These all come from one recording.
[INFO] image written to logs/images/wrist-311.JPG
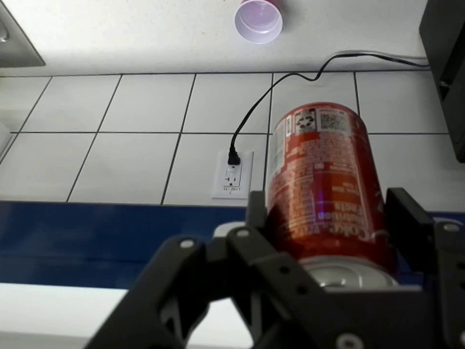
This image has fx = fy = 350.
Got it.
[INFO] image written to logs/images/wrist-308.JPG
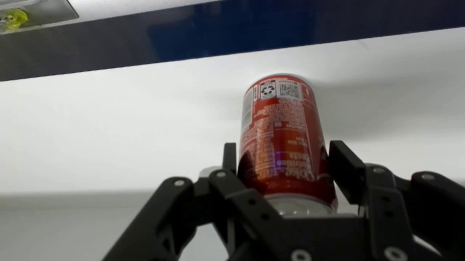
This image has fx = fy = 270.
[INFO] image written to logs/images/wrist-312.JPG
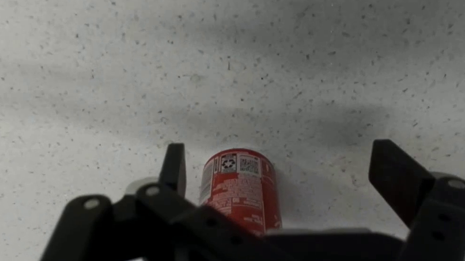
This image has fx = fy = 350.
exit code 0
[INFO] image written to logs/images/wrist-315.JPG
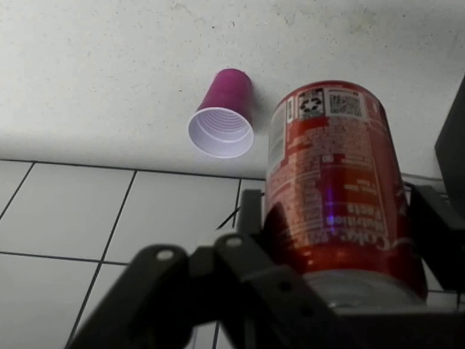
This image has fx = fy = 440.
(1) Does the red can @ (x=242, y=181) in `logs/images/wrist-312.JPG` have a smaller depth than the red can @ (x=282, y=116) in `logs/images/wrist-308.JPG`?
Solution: No.
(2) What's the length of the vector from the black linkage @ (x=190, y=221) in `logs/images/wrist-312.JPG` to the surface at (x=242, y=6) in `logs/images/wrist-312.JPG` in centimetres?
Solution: 14.9 cm.
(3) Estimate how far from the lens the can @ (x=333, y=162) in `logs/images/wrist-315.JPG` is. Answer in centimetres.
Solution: 15.0 cm.
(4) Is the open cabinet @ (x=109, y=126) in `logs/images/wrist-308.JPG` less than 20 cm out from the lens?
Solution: No.
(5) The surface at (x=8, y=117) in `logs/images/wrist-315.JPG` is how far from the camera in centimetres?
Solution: 78.9 cm.
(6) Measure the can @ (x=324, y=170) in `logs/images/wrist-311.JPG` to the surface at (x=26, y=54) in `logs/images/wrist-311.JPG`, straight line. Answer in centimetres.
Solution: 102.7 cm.
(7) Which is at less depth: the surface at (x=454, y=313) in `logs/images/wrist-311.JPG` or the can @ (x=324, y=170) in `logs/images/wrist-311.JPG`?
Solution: The surface at (x=454, y=313) in `logs/images/wrist-311.JPG`.
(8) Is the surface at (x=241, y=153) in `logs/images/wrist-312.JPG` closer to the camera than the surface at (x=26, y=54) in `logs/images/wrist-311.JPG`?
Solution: Yes.
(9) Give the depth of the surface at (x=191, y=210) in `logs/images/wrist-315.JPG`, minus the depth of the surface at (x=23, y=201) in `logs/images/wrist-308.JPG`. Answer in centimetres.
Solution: 30.2 cm.
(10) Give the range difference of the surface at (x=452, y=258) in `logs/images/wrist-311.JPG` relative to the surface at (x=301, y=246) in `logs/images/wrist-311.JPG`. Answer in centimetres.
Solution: -3.9 cm.
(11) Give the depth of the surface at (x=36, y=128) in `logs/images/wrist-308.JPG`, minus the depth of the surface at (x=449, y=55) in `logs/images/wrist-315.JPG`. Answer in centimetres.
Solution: -30.7 cm.
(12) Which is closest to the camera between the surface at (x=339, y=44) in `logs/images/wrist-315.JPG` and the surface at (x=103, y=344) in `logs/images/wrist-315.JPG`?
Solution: The surface at (x=103, y=344) in `logs/images/wrist-315.JPG`.
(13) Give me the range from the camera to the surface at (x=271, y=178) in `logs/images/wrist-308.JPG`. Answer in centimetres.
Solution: 13.4 cm.
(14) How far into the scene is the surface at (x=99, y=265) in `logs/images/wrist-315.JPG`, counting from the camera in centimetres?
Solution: 71.1 cm.
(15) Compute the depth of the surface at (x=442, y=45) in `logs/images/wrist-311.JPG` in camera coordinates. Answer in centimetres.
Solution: 62.2 cm.
